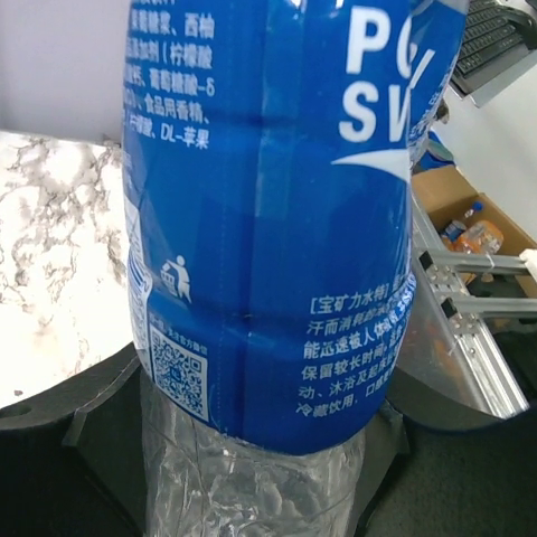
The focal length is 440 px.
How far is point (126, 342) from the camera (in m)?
0.567
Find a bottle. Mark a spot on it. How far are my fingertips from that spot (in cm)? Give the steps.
Where the fingertips would meet: pixel (252, 329), depth ≈ 14.9 cm
Bottle: pixel (272, 280), depth ≈ 6.4 cm
Ahead = object depth - fingertip depth = 6.4 - 14.9 = -8.5 cm
Right of the fingertips ≈ 0.7 cm
Down from the fingertips ≈ -1.8 cm
Total distance = √(ahead² + right² + down²) = √((-8.5)² + 0.7² + (-1.8)²) = 8.7 cm
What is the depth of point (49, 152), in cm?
72.3
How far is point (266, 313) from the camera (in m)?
0.066
